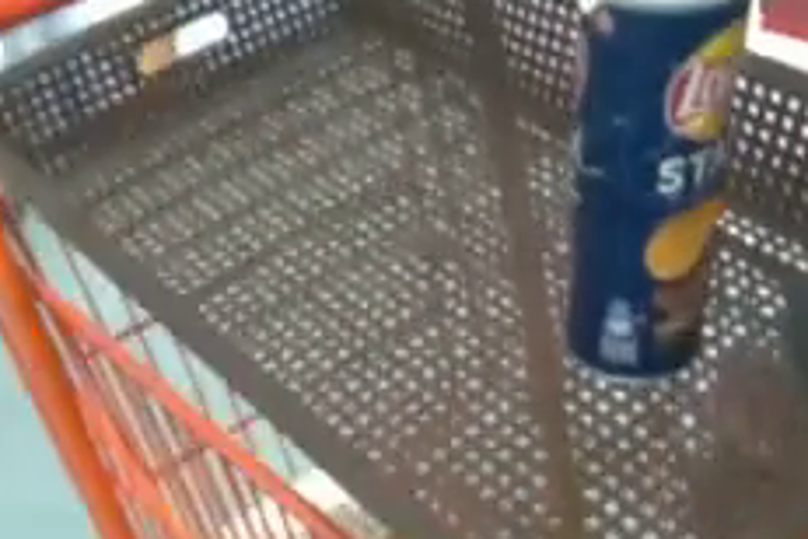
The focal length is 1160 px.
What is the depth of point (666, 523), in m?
0.501
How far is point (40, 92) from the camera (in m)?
0.688
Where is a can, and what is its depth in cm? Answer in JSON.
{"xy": [662, 176], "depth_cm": 46.3}
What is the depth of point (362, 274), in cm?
63.6
